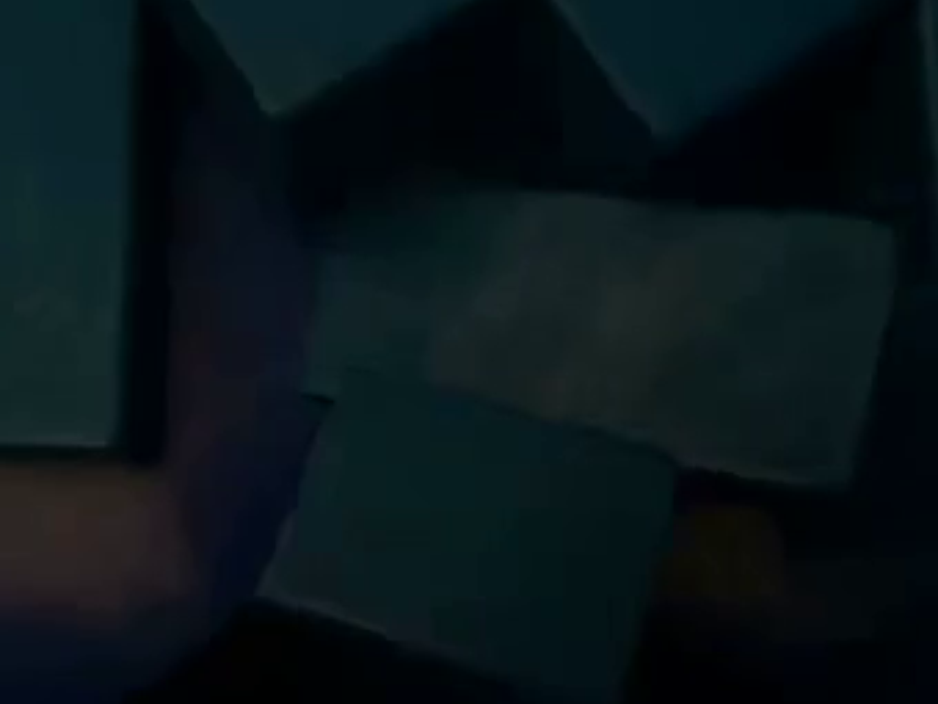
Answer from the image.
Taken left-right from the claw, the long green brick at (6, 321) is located 5 centimeters left.
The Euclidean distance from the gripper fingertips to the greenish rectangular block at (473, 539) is 3 centimeters.
